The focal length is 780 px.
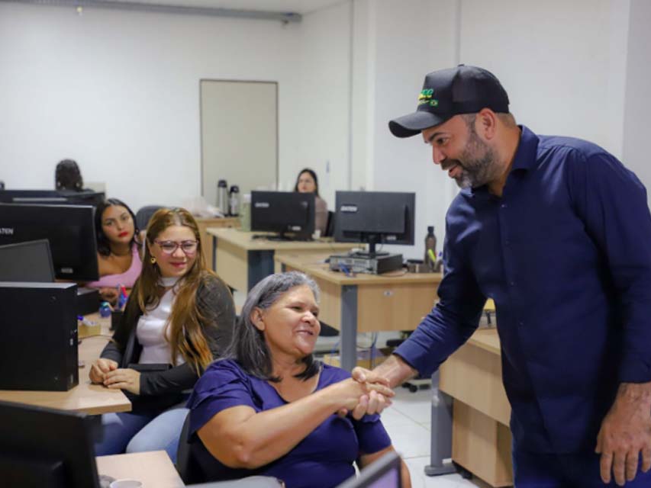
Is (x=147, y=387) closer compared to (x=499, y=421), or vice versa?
(x=147, y=387)

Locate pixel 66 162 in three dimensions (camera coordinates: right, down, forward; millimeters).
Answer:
(-2319, -733, 7009)

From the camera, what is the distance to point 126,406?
7.74ft

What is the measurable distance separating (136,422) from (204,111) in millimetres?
6416

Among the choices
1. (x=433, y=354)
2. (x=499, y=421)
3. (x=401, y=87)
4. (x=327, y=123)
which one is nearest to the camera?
(x=433, y=354)

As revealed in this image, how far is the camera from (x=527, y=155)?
5.97 ft

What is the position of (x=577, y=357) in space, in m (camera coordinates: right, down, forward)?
(0.58, 0.26, 1.79)

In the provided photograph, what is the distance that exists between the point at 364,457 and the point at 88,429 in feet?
3.96

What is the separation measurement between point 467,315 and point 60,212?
2148 millimetres

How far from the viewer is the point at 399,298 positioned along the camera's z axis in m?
4.80

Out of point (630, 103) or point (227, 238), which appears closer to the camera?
point (630, 103)

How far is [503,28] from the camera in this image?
18.1ft

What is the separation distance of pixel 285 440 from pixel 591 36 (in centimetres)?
362

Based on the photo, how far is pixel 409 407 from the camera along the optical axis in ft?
15.8

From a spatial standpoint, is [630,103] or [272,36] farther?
[272,36]

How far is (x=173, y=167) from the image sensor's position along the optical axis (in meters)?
8.83

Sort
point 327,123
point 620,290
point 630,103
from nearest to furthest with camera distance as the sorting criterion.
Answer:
point 620,290 → point 630,103 → point 327,123

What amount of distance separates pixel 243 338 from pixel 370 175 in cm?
469

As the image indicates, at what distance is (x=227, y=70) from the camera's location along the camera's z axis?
349 inches

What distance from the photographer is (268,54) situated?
898 cm

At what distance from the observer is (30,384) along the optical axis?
238cm

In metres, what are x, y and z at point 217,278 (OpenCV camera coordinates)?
(-0.41, 0.13, 2.96)

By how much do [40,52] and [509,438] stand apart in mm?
6788
